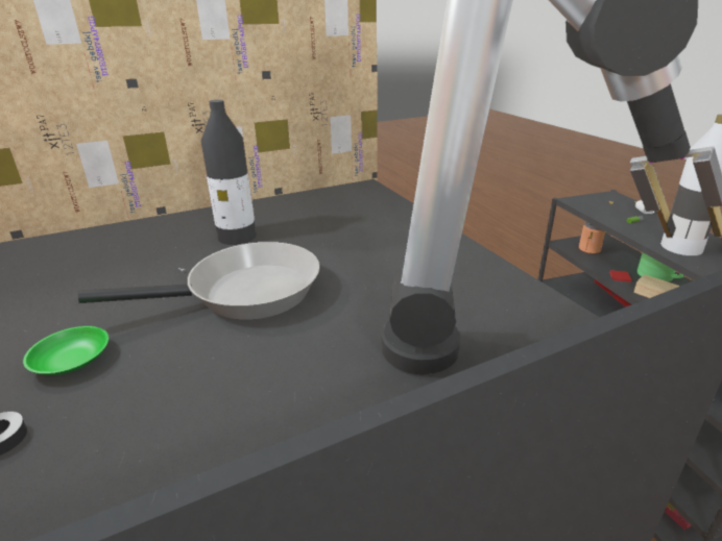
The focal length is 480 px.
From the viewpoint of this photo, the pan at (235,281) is 94.4 centimetres away.
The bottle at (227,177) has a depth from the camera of 102.0 centimetres.
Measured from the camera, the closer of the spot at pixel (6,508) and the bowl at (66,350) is the spot at pixel (6,508).
